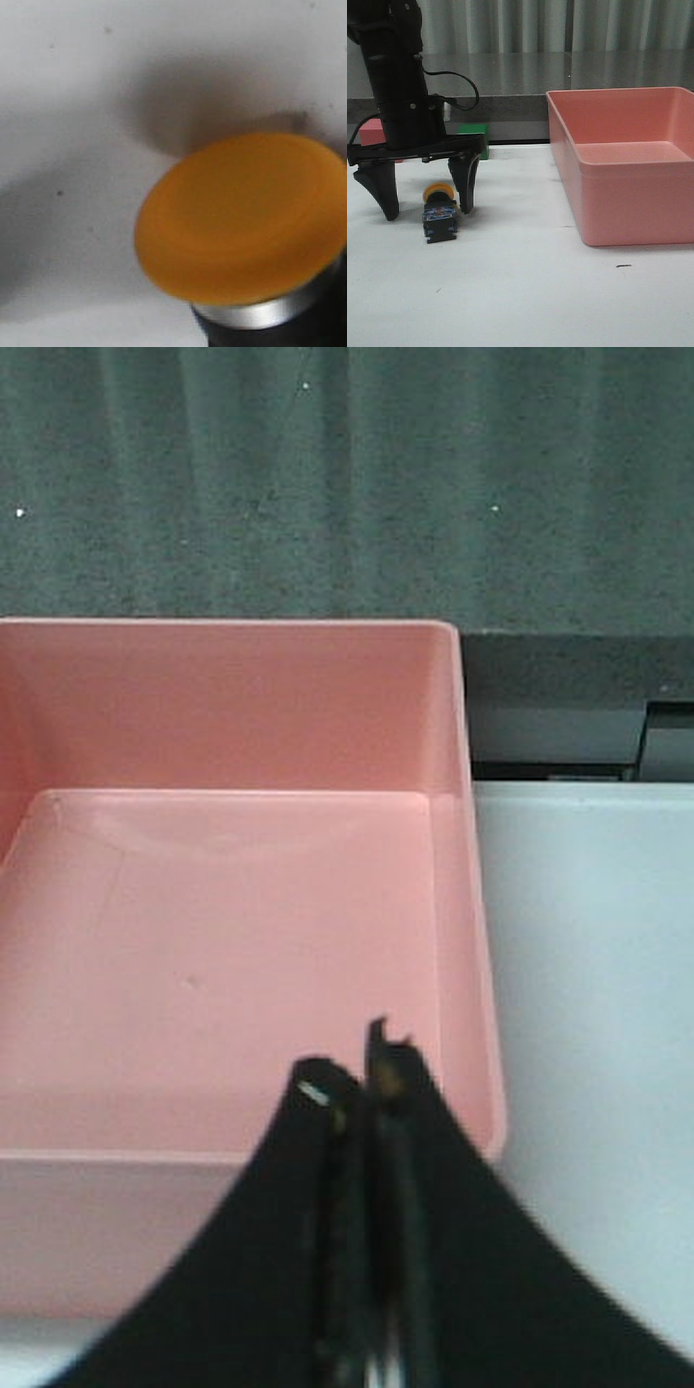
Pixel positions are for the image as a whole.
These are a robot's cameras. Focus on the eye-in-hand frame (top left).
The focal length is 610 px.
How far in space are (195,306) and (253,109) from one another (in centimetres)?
3.7

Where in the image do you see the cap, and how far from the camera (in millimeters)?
(246, 218), 94 millimeters

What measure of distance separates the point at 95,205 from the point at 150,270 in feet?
0.090

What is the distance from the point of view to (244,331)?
0.098 m

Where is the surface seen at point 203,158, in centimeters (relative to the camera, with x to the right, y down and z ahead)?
(0.5, -0.3, 10.9)

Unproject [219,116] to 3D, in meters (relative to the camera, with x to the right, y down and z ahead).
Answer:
(0.009, -0.011, 0.113)

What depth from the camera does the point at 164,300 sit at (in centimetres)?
13.3

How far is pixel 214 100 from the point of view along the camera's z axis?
0.366ft

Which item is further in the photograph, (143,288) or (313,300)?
(143,288)

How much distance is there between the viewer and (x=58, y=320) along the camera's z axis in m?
0.133

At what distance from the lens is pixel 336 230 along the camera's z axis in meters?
0.091

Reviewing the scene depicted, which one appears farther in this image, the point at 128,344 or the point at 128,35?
the point at 128,344

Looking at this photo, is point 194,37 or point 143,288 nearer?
point 194,37

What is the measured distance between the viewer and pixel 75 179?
0.117 m

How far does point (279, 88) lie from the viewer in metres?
0.111

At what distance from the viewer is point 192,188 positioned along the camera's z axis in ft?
0.341
